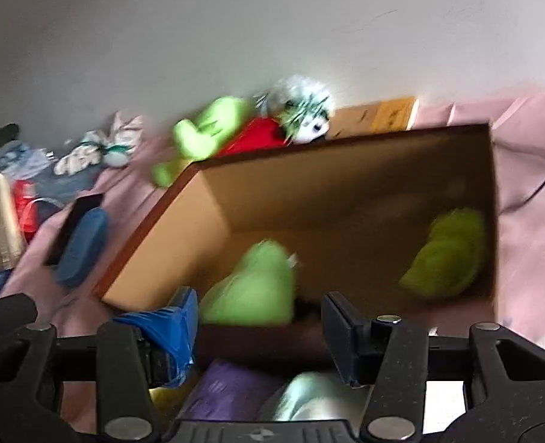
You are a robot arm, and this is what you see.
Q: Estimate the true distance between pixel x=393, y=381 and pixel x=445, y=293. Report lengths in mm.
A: 294 mm or so.
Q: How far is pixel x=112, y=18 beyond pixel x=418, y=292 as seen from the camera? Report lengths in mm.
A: Approximately 407 mm.
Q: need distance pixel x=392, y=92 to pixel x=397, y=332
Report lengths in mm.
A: I get 617 mm.
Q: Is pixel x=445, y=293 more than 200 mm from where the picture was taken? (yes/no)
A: yes
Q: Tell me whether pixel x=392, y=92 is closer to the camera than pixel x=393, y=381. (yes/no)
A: no
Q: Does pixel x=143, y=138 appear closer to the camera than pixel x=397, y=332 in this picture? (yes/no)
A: no
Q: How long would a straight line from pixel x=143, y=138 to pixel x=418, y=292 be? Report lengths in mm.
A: They're about 741 mm apart.
